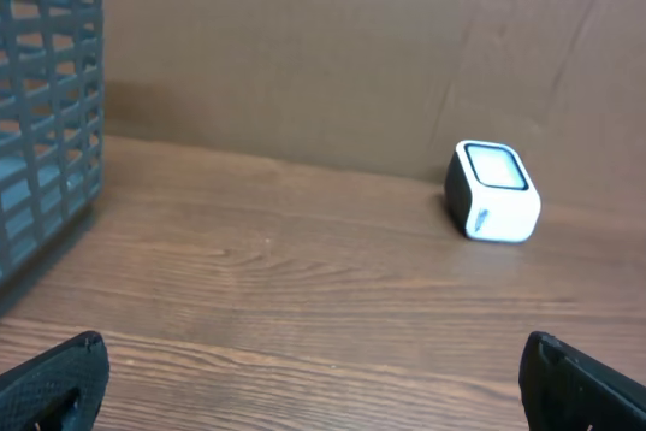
**How far sideways must you move the gripper to be aligned with the scanner at [493, 192]?**
0.221 m right.

**Tell me how much farther the gripper must advance to line up with the scanner at [493, 192].**
About 0.361 m.

